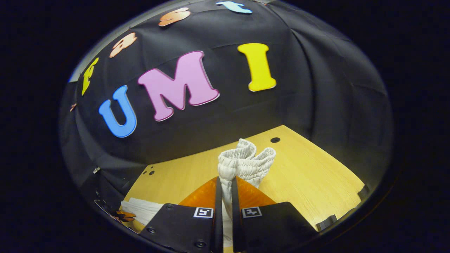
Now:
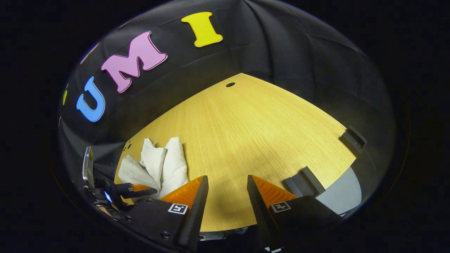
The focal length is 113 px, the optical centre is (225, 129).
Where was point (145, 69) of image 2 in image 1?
[191, 103]
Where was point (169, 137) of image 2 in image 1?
hidden
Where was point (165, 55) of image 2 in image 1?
[217, 93]
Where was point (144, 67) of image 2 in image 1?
[191, 101]
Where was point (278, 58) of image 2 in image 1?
[320, 112]
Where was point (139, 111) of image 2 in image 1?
[172, 144]
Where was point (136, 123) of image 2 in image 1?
[164, 154]
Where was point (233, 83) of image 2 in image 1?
[278, 138]
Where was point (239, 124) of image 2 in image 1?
[292, 189]
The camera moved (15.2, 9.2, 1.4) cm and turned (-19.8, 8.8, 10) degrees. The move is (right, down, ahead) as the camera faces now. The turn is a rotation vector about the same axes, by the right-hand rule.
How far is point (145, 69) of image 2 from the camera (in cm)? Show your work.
Match in image 1: (191, 103)
Lens distortion: too large to triangulate
Depth ≈ 40.5 cm
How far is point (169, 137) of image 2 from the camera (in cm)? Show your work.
Match in image 1: hidden, so can't triangulate
Depth ≈ 46.1 cm
